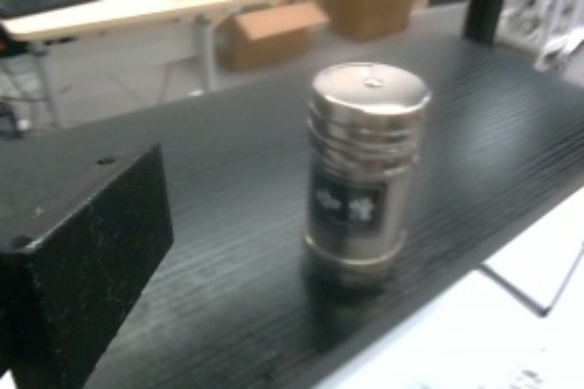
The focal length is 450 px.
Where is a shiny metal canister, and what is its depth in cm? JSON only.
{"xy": [364, 173], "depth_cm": 14.9}
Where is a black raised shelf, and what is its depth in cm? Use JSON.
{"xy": [474, 115], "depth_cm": 31.2}
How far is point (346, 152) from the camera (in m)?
0.147
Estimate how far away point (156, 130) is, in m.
0.264
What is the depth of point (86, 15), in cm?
112.7
